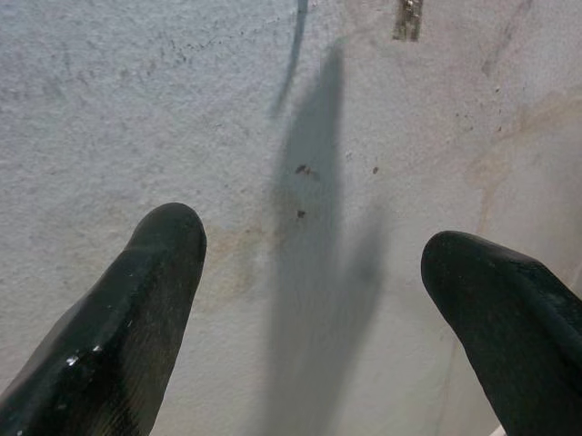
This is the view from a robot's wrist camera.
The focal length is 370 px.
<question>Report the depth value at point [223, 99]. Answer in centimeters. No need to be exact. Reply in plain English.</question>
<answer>That's 15 cm.</answer>
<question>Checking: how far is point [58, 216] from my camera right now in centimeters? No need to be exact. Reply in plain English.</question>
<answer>I'd estimate 14 cm.</answer>
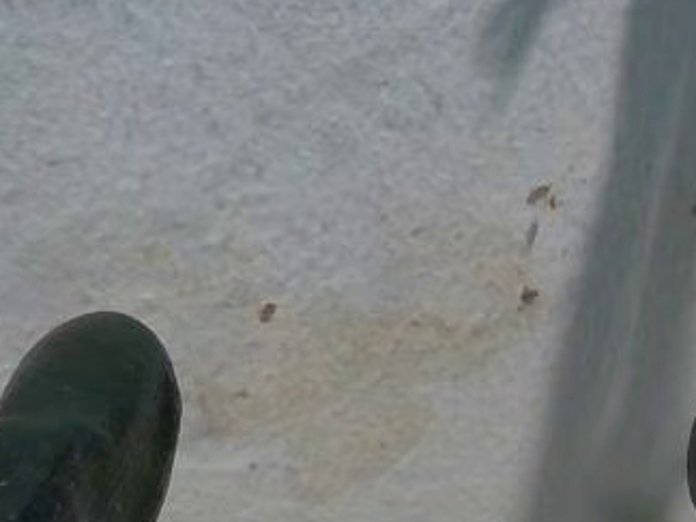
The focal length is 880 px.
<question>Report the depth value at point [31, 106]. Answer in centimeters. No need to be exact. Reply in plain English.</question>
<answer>That's 14 cm.</answer>
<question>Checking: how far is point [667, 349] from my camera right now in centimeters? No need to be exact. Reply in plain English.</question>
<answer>I'd estimate 24 cm.</answer>
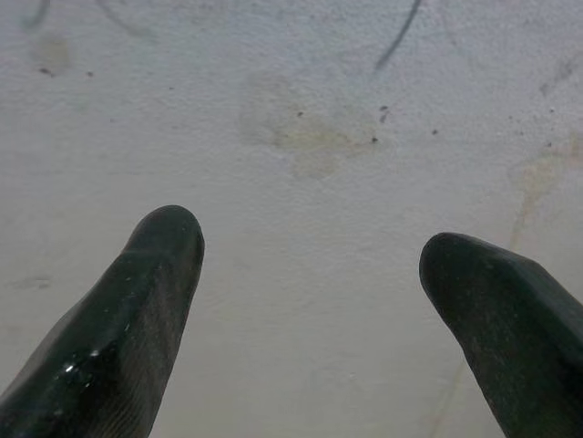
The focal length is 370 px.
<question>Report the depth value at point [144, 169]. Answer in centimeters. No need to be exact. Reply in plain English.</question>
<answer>That's 29 cm.</answer>
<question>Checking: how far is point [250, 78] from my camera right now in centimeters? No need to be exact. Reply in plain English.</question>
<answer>I'd estimate 27 cm.</answer>
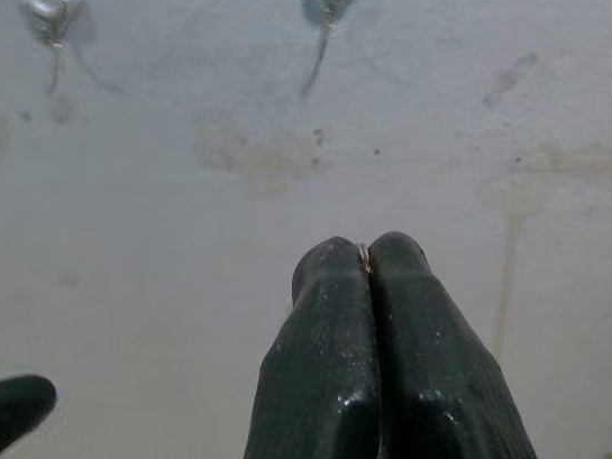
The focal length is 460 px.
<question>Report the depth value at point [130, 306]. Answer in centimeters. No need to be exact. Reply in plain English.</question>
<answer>That's 52 cm.</answer>
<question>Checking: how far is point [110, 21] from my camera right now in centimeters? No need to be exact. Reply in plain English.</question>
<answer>I'd estimate 40 cm.</answer>
